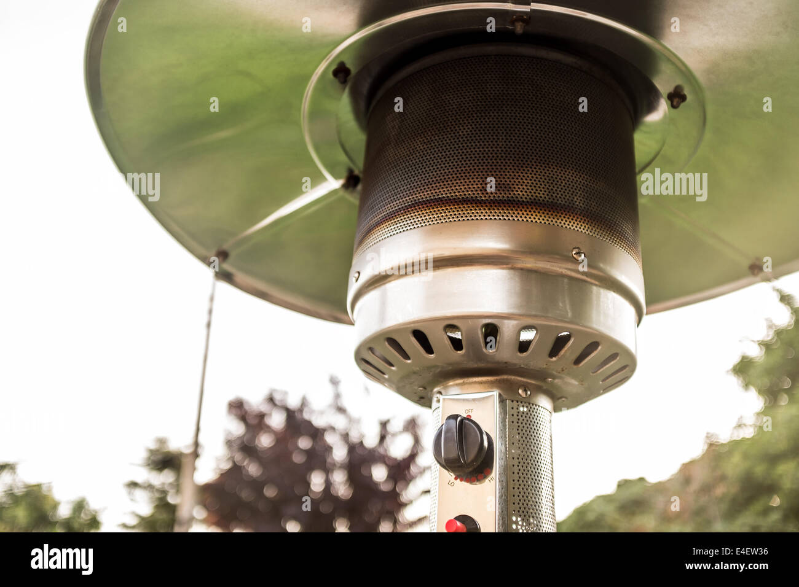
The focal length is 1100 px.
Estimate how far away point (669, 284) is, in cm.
122.8
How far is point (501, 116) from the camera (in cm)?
96.8
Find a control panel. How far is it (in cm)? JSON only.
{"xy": [466, 463], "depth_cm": 91.8}
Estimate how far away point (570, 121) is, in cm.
97.7
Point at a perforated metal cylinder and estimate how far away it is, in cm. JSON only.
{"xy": [499, 148], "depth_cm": 95.2}
